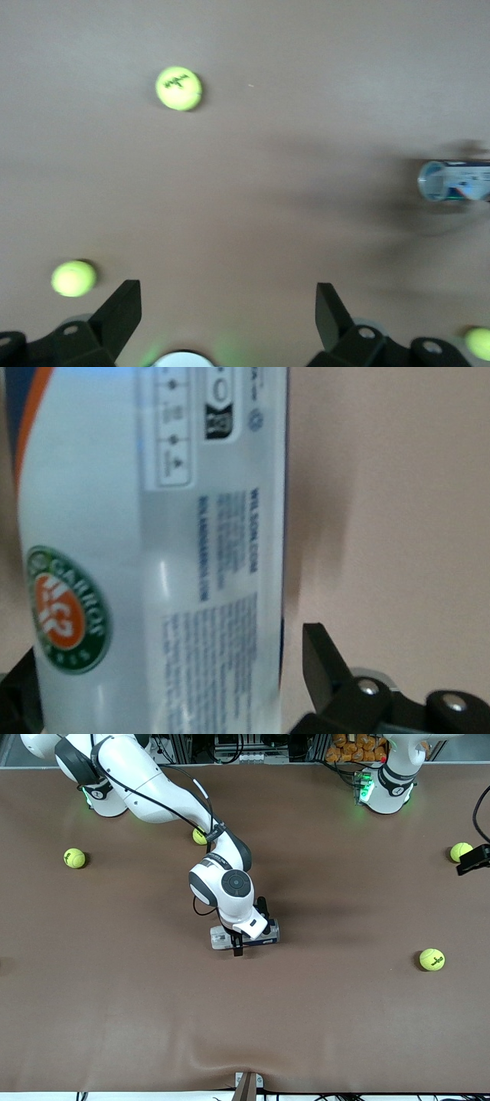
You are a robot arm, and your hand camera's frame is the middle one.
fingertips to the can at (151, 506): 4 inches
